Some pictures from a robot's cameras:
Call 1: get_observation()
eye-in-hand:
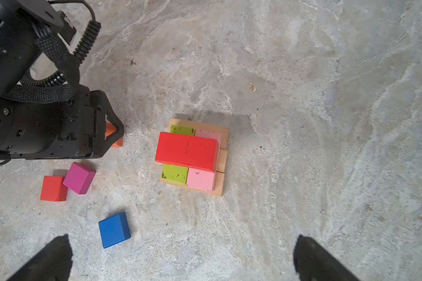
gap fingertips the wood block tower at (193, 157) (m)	0.140
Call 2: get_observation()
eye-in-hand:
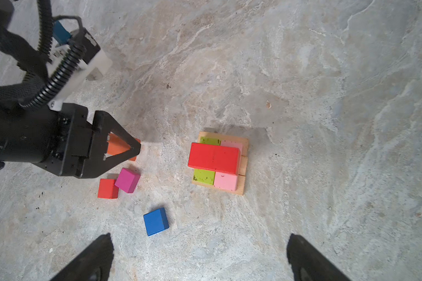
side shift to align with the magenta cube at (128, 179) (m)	left 0.112
